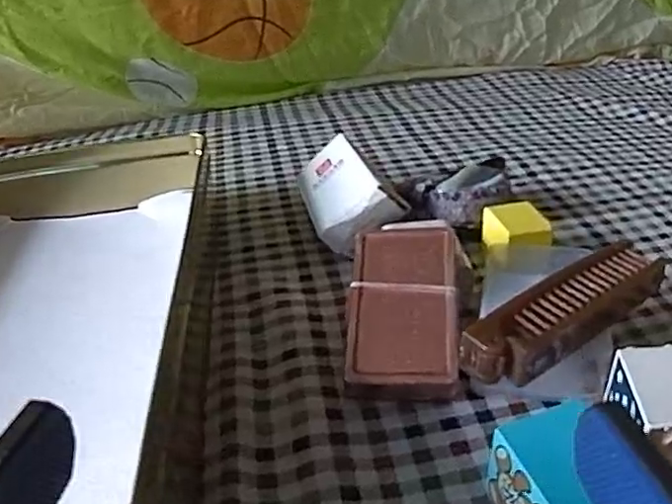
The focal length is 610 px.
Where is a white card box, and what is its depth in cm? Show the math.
Position in the image: (345, 191)
Edges: (312, 222), (373, 173)
Size in the image = sqrt((373 - 312)**2 + (222 - 173)**2) = 78 px
Physical size ~ 4.0 cm
Depth = focal length * physical size / size in the image = 610 * 4.0 / 78 = 31.3 cm
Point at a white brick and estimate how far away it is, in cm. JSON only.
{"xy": [671, 388], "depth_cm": 16.7}
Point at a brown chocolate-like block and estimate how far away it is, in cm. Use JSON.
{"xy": [404, 319], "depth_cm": 22.6}
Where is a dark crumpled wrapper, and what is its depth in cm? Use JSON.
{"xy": [459, 186], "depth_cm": 30.5}
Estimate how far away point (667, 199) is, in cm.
34.4
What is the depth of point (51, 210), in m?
0.36
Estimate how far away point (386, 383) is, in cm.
21.1
